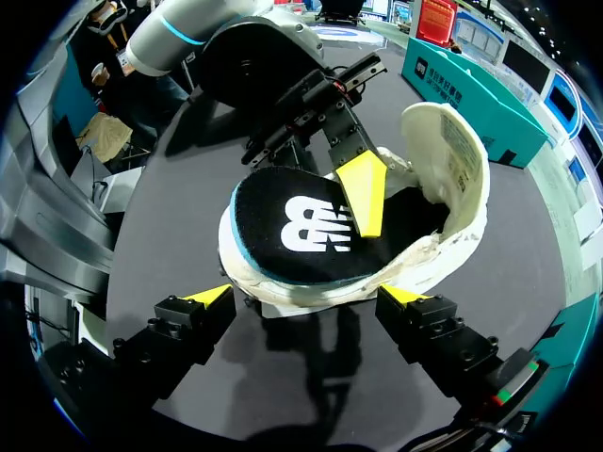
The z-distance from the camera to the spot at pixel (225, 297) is 9.9 centimeters.
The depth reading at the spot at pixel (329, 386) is 14.2 centimeters.
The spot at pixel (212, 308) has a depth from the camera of 7.9 centimeters.
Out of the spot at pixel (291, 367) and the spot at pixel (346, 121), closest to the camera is the spot at pixel (346, 121).
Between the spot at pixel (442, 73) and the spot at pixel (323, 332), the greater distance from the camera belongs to the spot at pixel (442, 73).
